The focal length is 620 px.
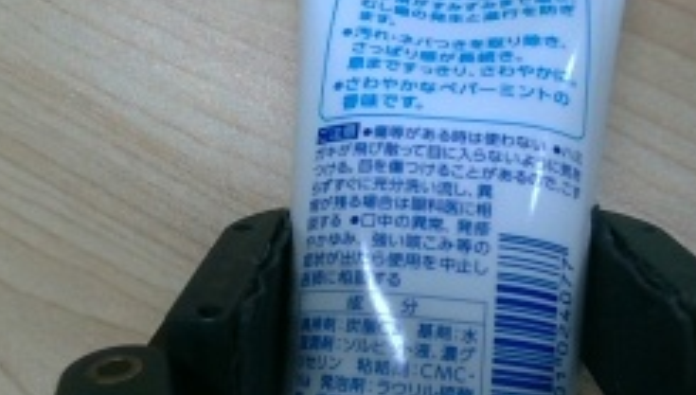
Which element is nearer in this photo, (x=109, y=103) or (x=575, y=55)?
(x=575, y=55)

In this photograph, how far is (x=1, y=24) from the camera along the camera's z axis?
130mm

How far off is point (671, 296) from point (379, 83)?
52 mm

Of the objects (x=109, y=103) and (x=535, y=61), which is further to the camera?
(x=109, y=103)

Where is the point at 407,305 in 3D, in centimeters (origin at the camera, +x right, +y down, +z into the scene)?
(0.8, 1.5, 8.3)

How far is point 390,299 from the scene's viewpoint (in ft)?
0.274

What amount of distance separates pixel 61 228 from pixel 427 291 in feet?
0.249

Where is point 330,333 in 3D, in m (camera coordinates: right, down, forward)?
(-0.002, 0.017, 0.079)

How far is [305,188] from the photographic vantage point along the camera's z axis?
83mm

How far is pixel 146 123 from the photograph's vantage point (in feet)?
0.401

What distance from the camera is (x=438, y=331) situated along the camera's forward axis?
0.264 ft

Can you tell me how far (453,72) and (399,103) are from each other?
0.010 m

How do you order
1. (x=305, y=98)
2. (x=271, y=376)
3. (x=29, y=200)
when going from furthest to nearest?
(x=29, y=200) > (x=305, y=98) > (x=271, y=376)

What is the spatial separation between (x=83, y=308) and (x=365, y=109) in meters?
0.066

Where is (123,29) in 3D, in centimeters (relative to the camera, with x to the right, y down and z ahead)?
(-4.4, -3.3, 12.6)

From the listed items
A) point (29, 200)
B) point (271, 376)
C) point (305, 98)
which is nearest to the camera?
point (271, 376)

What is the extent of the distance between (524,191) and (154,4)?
0.083 metres

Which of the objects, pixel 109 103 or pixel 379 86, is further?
pixel 109 103

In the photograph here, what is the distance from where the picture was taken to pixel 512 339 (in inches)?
3.16

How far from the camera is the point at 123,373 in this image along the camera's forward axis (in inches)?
2.58

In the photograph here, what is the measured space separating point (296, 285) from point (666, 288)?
1.75 inches

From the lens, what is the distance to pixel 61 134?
0.124 metres

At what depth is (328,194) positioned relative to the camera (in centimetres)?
8.7
